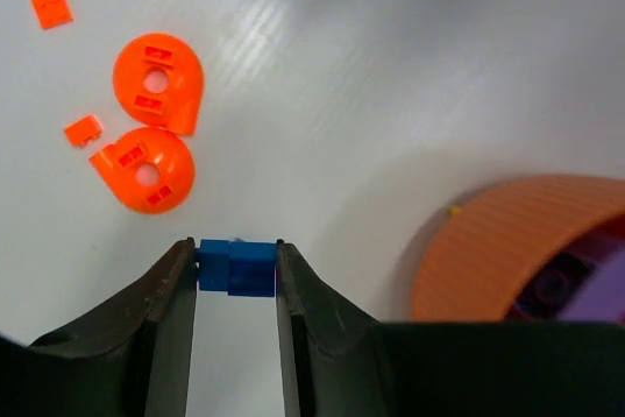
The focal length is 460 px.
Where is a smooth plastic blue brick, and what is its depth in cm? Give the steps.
Location: (212, 254)
Edges: (213, 240), (213, 290)
Apparent size = 290 - 240 = 50 px
Real size ~ 1.7 cm
Depth = focal length * real size / apparent size = 460 * 1.7 / 50 = 15.6 cm
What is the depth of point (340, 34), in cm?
23.8
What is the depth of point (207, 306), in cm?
26.2
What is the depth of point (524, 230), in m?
0.184
